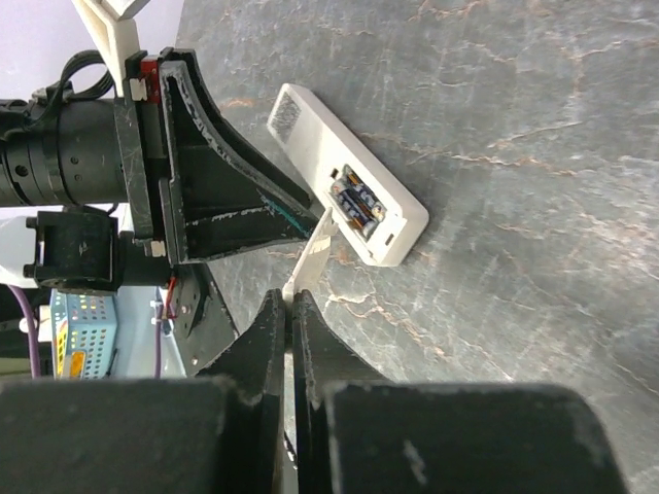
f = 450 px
From the look of it, pixel (448, 48) is 214 millimetres from the camera.
Pixel (144, 66) and pixel (427, 265) sit about 161 millimetres from each other.
Pixel (446, 358) lies at a distance from pixel (106, 349) of about 736 millimetres.
From the lens, pixel (427, 265) is about 217 millimetres away.
